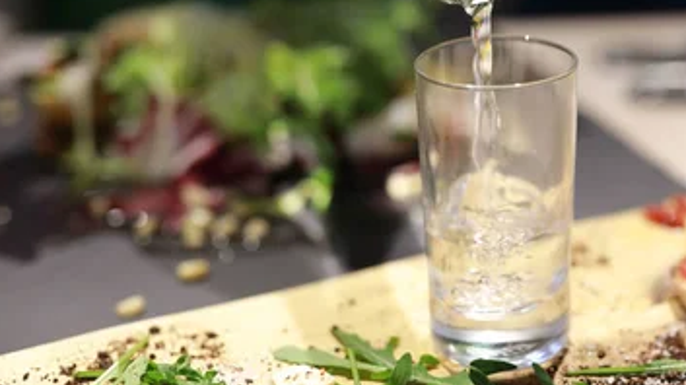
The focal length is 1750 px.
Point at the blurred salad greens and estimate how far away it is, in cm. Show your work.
Pixel: (238, 94)
Edge pixels: (43, 129), (428, 35)
Size in pixels = sqrt((428 - 43)^2 + (129 - 35)^2) = 396 px
Real size: about 13.8 cm
Distance from the camera = focal length * real size / size in pixels = 1750 * 13.8 / 396 = 61.0 cm
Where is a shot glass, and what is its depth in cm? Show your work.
Pixel: (496, 195)
Edge pixels: (500, 35), (500, 358)
Size in pixels = 358 - 35 = 323 px
Real size: about 8.7 cm
Distance from the camera = focal length * real size / size in pixels = 1750 * 8.7 / 323 = 47.1 cm
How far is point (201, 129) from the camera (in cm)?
59.8
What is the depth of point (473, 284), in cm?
47.1
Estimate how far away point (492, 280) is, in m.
0.47
